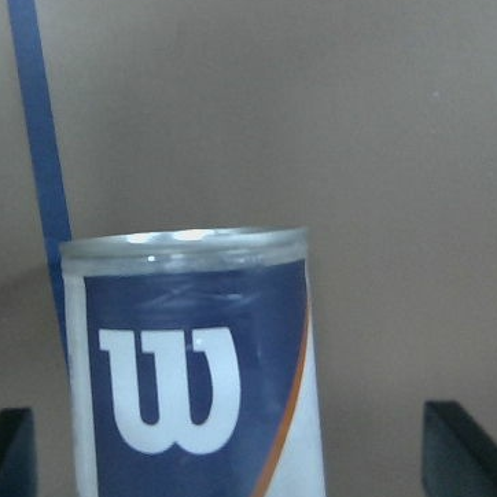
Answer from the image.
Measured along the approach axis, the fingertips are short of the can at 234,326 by 2 inches.
